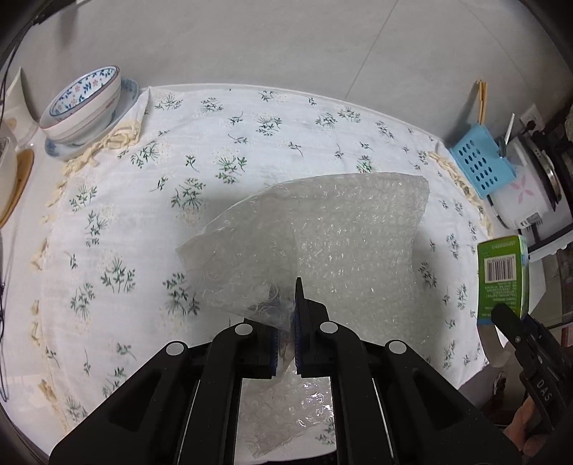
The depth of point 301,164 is 28 cm.
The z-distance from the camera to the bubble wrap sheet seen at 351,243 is 17 cm.
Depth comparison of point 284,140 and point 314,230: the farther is point 284,140.
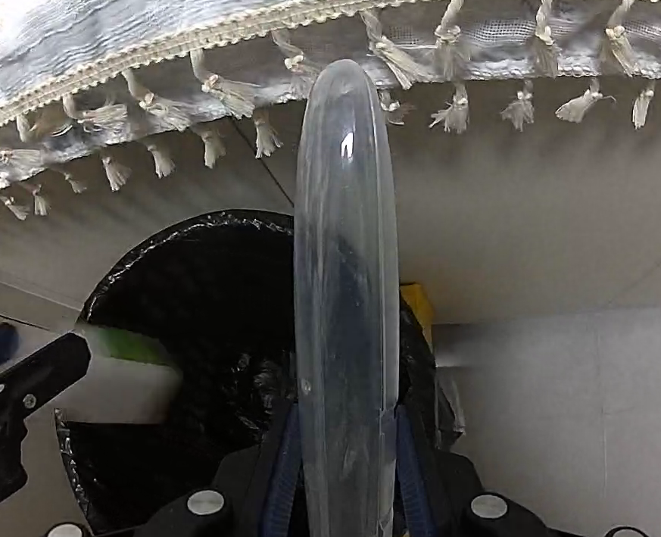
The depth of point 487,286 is 58 cm.
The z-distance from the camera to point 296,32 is 15 cm.
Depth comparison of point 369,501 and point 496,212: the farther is point 496,212.
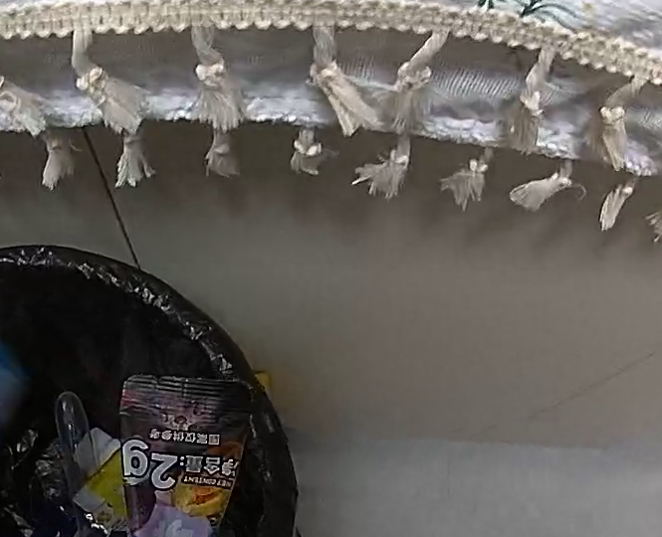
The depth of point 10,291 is 31 cm.
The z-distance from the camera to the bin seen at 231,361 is 29 cm.
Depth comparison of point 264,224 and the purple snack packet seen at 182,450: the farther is point 264,224.
